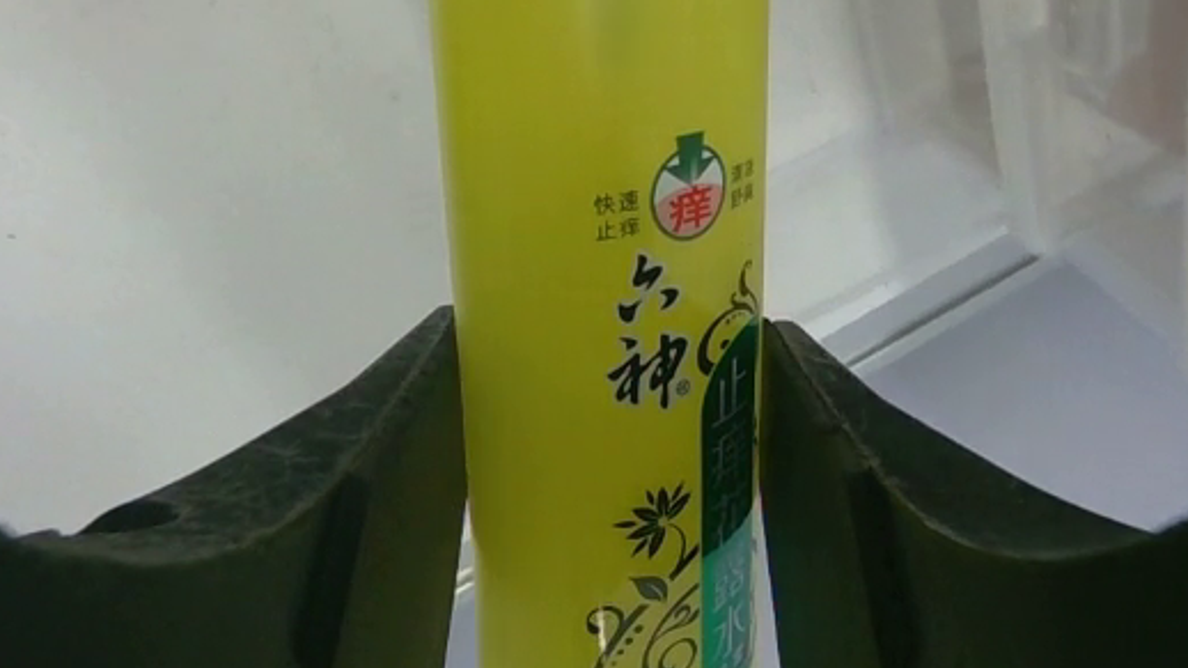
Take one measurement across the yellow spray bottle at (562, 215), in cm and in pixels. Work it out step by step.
True size ≈ 3.9 cm
Edge pixels: (448, 215), (762, 215)
Apparent size = 762 - 448 = 314 px
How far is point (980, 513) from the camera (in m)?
0.076
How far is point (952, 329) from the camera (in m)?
0.452
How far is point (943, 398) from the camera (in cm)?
44.6
